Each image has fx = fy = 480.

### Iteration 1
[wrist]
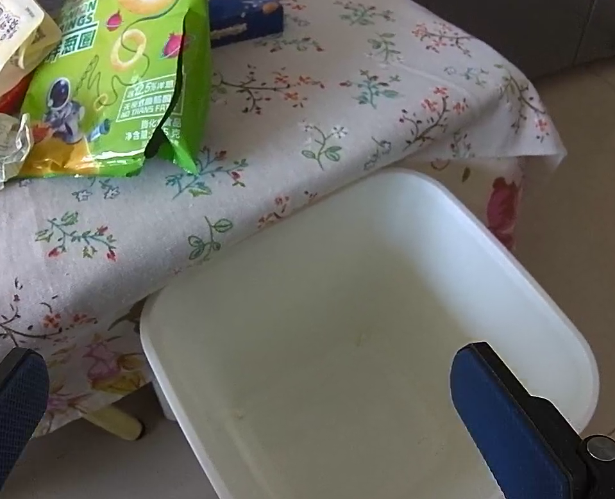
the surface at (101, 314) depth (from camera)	24 centimeters
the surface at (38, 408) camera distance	8 centimeters

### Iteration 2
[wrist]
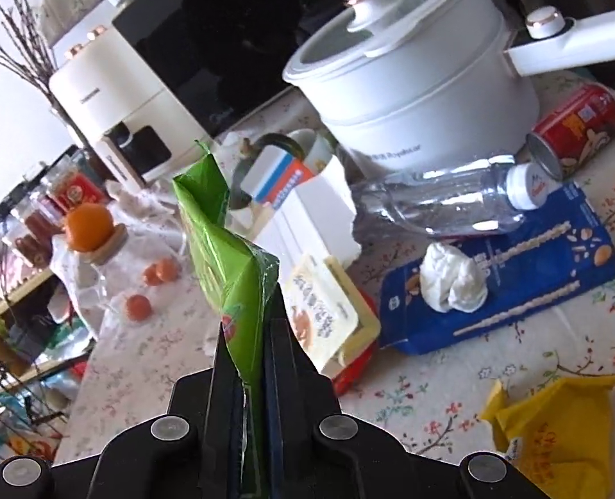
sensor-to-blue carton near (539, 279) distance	29 centimeters

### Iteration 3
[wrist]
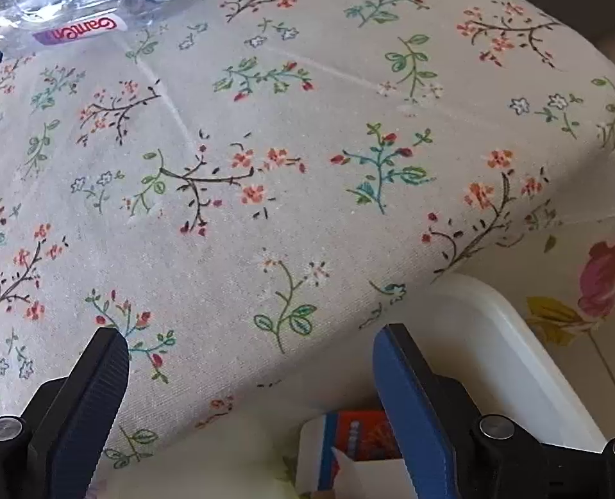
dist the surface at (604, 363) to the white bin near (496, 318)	30 centimeters

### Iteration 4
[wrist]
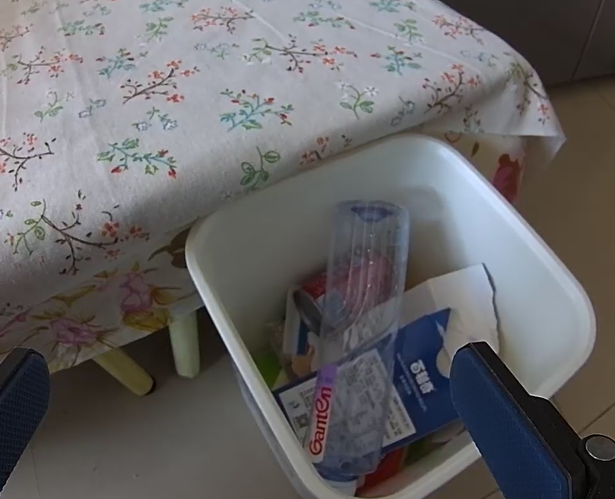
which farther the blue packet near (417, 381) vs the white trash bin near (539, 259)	The blue packet
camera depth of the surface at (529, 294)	34 centimeters
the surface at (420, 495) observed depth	22 centimeters
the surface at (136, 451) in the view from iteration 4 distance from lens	51 centimeters
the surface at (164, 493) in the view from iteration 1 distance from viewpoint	51 centimeters
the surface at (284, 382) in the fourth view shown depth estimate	44 centimeters
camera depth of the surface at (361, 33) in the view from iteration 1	34 centimeters
